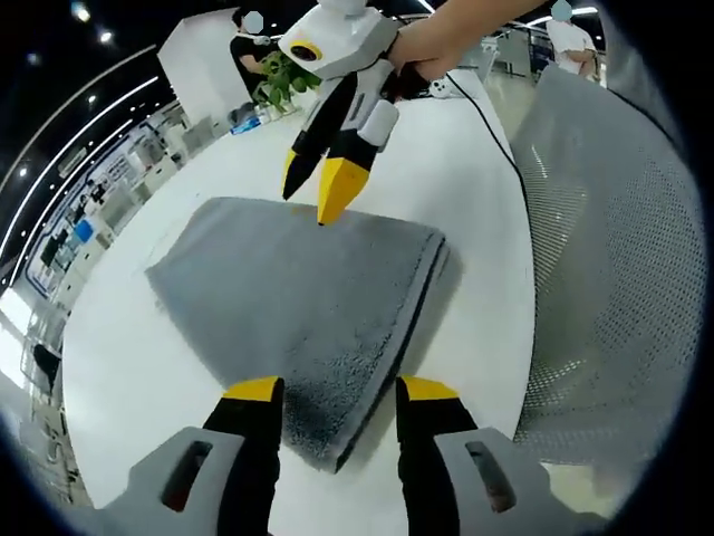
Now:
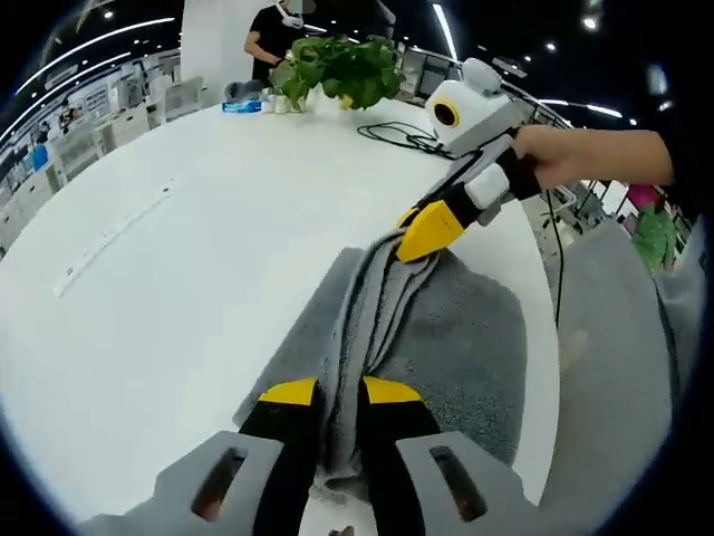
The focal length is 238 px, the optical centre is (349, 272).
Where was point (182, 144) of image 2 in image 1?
[206, 168]
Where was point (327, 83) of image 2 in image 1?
[295, 82]
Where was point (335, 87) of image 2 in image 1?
[302, 83]
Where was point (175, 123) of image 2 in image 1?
[198, 157]
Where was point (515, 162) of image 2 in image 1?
moved
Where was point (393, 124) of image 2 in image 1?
hidden
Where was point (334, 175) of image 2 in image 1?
hidden
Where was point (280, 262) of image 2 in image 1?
[264, 198]
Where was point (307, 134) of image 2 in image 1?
[294, 125]
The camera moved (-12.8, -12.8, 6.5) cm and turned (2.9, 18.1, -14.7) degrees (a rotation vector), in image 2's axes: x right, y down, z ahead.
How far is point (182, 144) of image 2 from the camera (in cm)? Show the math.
Match in image 1: (206, 168)
Lens distortion: too large to triangulate
Depth ≈ 40.0 cm
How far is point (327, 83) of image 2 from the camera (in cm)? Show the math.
Match in image 1: (295, 82)
Lens distortion: too large to triangulate
Depth ≈ 45.9 cm
